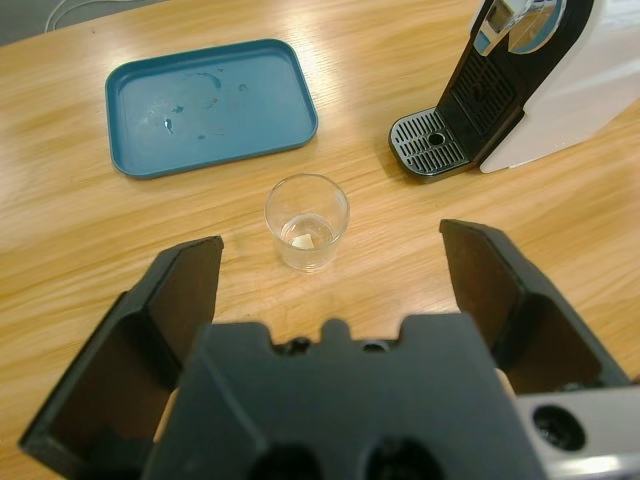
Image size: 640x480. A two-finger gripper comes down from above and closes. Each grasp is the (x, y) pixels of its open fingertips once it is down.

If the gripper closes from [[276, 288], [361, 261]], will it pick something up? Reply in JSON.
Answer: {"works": false, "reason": "misses"}

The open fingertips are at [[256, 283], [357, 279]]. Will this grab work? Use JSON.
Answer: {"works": false, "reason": "misses"}

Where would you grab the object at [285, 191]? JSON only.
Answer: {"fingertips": [[258, 221], [355, 222]]}

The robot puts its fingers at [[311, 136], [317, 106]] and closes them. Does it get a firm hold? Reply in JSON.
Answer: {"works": false, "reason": "finger_hits_object"}

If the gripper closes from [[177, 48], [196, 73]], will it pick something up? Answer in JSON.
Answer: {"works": true}

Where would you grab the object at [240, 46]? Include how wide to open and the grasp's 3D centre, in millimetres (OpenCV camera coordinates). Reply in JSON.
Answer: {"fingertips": [[187, 47], [201, 72]], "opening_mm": 49, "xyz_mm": [-172, -260, 384]}

